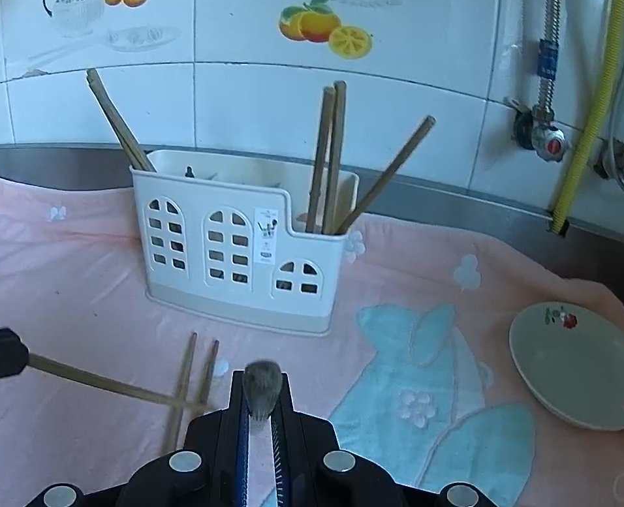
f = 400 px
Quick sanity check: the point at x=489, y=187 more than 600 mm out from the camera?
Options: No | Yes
No
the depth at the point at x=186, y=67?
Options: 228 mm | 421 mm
421 mm
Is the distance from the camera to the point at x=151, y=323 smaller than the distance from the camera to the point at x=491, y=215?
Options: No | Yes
Yes
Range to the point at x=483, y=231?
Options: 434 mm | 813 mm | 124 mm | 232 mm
434 mm
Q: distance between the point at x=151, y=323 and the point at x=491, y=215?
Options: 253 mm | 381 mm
381 mm
